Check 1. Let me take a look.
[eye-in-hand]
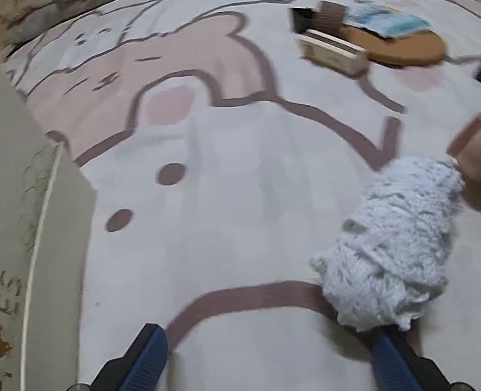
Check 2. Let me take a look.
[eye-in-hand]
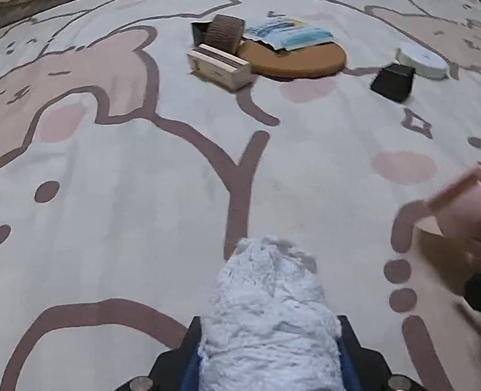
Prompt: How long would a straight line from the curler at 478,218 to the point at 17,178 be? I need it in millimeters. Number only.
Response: 279

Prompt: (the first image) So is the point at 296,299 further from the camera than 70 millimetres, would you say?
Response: Yes.

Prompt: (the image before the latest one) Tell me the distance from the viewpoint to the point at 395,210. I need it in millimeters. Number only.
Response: 101

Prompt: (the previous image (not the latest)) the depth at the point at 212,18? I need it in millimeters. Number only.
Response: 358

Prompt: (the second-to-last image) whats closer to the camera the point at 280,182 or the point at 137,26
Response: point at 280,182

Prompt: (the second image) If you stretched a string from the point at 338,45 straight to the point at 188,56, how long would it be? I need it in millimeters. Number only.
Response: 139

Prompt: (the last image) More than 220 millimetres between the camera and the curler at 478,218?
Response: No.

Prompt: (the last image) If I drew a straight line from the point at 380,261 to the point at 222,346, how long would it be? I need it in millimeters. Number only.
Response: 87

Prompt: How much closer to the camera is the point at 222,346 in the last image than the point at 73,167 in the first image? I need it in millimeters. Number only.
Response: 97

